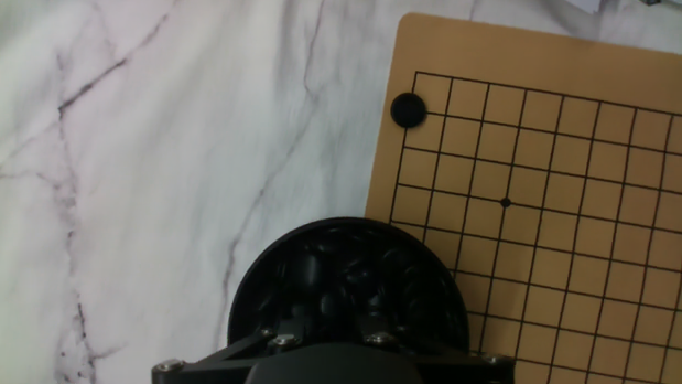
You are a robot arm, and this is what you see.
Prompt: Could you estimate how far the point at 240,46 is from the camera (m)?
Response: 0.308 metres.

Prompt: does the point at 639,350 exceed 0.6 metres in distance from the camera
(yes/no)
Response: No

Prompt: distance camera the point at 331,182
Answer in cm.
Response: Its depth is about 30.8 centimetres.

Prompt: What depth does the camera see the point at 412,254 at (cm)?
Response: It's roughly 26.5 centimetres from the lens.

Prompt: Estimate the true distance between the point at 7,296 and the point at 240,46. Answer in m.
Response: Around 0.213 metres, point to point.

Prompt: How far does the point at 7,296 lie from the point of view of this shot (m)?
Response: Approximately 0.312 metres.

